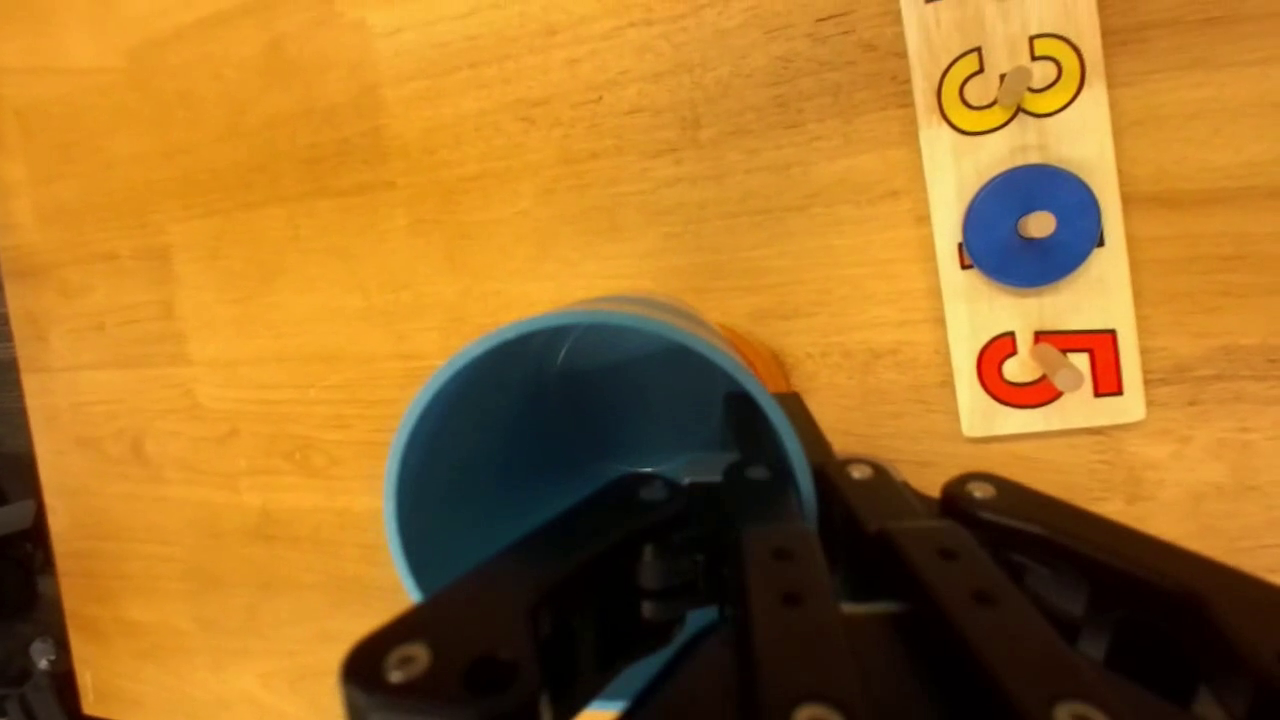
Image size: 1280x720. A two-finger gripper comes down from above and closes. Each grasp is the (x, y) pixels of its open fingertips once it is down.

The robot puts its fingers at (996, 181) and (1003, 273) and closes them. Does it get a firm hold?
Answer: No

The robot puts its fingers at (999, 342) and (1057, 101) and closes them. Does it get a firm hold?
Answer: Yes

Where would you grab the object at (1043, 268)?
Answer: [[998, 137], [1056, 316]]

